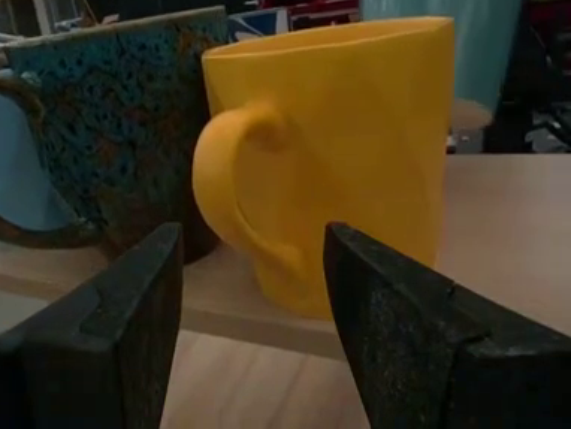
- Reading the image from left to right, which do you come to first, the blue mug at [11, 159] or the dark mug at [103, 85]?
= the blue mug
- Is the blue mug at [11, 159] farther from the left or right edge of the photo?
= right
